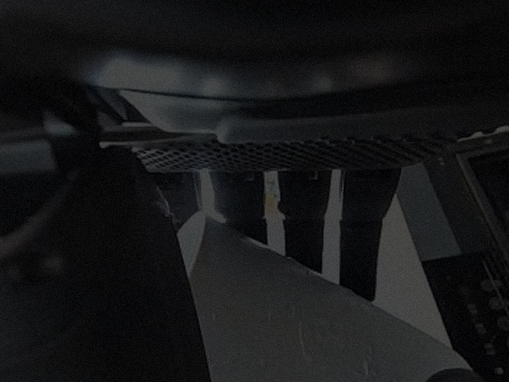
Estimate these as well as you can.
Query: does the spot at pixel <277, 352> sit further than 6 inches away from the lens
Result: no
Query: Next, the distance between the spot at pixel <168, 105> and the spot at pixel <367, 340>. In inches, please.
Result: 3.7 inches
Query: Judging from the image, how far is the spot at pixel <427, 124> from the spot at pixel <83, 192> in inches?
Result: 1.9 inches
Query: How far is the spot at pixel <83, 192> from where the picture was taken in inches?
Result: 2.0 inches
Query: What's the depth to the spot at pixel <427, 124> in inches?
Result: 2.5 inches
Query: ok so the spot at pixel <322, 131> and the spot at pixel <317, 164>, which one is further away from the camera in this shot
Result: the spot at pixel <317, 164>
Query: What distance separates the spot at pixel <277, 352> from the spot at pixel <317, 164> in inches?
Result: 2.0 inches
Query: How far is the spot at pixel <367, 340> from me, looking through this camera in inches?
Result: 4.8 inches
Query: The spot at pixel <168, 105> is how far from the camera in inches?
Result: 2.3 inches
